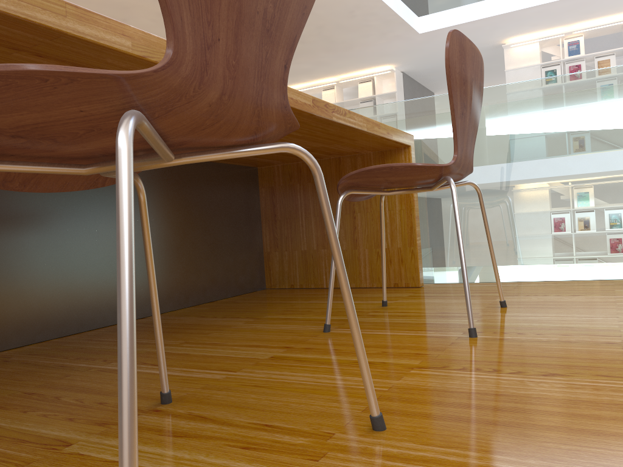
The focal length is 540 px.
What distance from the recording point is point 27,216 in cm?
147

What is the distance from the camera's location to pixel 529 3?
256 inches

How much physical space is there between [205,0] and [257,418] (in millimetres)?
544

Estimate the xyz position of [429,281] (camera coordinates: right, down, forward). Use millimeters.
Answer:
(486, 197, 2226)

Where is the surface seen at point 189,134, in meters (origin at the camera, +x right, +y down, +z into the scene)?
(-0.12, -0.10, 0.52)

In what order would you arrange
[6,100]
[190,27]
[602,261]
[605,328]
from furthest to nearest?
[602,261]
[605,328]
[190,27]
[6,100]

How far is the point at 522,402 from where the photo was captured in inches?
29.4

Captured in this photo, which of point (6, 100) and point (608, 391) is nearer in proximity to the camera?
point (6, 100)

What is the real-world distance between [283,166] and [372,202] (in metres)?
0.45

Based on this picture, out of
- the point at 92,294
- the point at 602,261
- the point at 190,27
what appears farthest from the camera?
the point at 602,261

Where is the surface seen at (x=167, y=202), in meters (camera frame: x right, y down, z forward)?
(-0.52, -0.11, 1.94)

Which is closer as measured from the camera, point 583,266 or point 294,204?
point 583,266

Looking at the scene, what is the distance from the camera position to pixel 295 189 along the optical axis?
2.37 m

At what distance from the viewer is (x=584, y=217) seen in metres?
1.99

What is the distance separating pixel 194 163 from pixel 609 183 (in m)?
1.54

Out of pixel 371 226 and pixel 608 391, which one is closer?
pixel 608 391

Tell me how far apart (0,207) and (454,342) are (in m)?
1.18

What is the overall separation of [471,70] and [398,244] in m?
0.96

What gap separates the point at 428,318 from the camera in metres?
1.44

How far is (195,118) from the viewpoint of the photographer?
1.63 ft

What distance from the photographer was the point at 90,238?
64.7 inches

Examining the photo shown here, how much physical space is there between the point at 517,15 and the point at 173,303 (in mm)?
6436

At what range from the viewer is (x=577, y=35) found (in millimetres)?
7364
